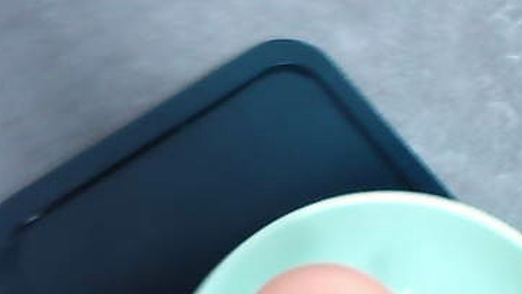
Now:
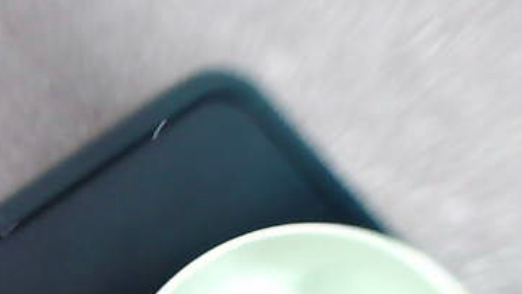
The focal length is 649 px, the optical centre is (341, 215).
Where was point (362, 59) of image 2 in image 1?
[438, 36]
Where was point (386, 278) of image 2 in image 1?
[481, 261]
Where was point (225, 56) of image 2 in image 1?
[293, 29]
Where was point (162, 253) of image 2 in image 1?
[223, 232]
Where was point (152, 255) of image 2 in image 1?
[213, 235]
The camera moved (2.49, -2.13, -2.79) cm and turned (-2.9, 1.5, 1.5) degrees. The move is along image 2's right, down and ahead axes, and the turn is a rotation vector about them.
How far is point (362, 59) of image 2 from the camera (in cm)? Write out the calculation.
Same point in image 1: (438, 36)
Lens distortion: small
Without the rotation = (438, 36) rotated by (2.9, -1.5, -1.5) degrees = (417, -1)
Parallax in y = -1 − 59 = -60 px
Pixels from centre = -1 − 215 = -216 px
Depth = (focal length × move down − pixels from centre × move ahead) / parallax = (649 × (-2.13) − (-216) × (-2.79)) / (-60) = (-1382.37 − 602.64) / (-60) = -1985.01 / (-60) = 33.1 cm
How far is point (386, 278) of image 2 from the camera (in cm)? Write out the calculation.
Same point in image 1: (481, 261)
Lens distortion: small
Without the rotation = (481, 261) rotated by (2.9, -1.5, -1.5) degrees = (464, 224)
Parallax in x = 464 − 386 = 78 px
Pixels from centre = 464 − 341 = 123 px
Depth = (focal length × move right − pixels from centre × move ahead) / parallax = (649 × 2.49 − 123 × (-2.79)) / 78 = (1616.01 − (-343.17)) / 78 = 1959.18 / 78 = 25.1 cm
